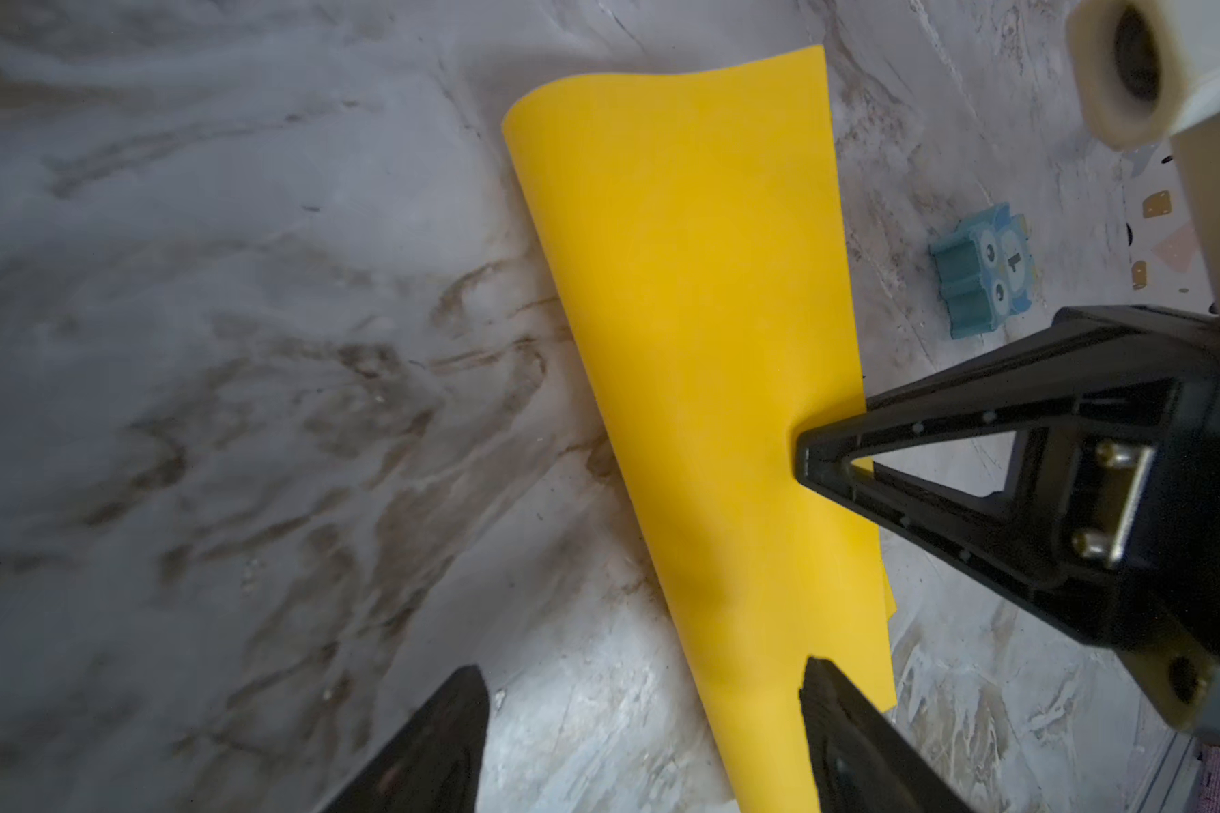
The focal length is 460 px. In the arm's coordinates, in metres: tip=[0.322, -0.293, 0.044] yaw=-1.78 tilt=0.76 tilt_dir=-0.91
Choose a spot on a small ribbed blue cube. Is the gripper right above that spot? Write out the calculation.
Small ribbed blue cube: at (980, 257)
Going straight down, the gripper lands at: (572, 644)
Error right in the picture ~ 0.199 m
Error up in the picture ~ 0.138 m
Picture right, in the arm's axes = (cos(yaw), sin(yaw)) = (cos(-1.78), sin(-1.78)) = (-0.208, -0.978)
Picture up, in the arm's axes = (-sin(yaw), cos(yaw)) = (0.978, -0.208)
Move = error right * picture right + error up * picture up = 0.199 * (-0.208, -0.978) + 0.138 * (0.978, -0.208) = (0.094, -0.223) m
Goal = tip + move = (0.322, -0.293) + (0.094, -0.223) = (0.416, -0.516) m
Length of the move = sqrt(0.094**2 + (-0.223)**2) = 0.242 m
Lined up (within 0.02 m)? 0.242 >= 0.02, so no
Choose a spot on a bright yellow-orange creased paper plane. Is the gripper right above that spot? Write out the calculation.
Bright yellow-orange creased paper plane: at (680, 175)
Going straight down, the gripper lands at: (572, 644)
Error right in the picture ~ 0.013 m
Error up in the picture ~ 0.110 m
Picture right, in the arm's axes = (cos(yaw), sin(yaw)) = (cos(-1.78), sin(-1.78)) = (-0.208, -0.978)
Picture up, in the arm's axes = (-sin(yaw), cos(yaw)) = (0.978, -0.208)
Move = error right * picture right + error up * picture up = 0.013 * (-0.208, -0.978) + 0.110 * (0.978, -0.208) = (0.105, -0.036) m
Goal = tip + move = (0.322, -0.293) + (0.105, -0.036) = (0.427, -0.329) m
Length of the move = sqrt(0.105**2 + (-0.036)**2) = 0.111 m
Lined up (within 0.02 m)? 0.111 >= 0.02, so no
